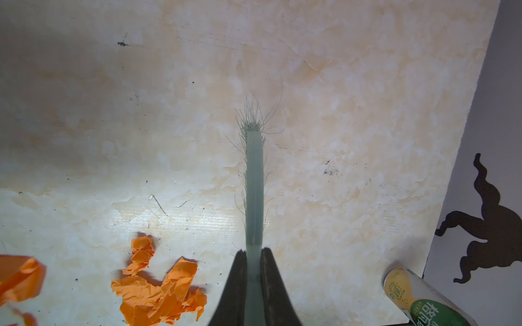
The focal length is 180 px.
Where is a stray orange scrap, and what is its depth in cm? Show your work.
Pixel: (153, 304)
Opposite edges: (128, 276), (202, 312)
Size in the image = √((202 − 128)² + (312 − 276)²) = 82 px
Physical size ≈ 11.6 cm
Distance from the camera = focal length × physical size / size in the image = 180 × 11.6 / 82 = 25.5 cm
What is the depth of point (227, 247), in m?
0.282
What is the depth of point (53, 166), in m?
0.221
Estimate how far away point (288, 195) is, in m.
0.288
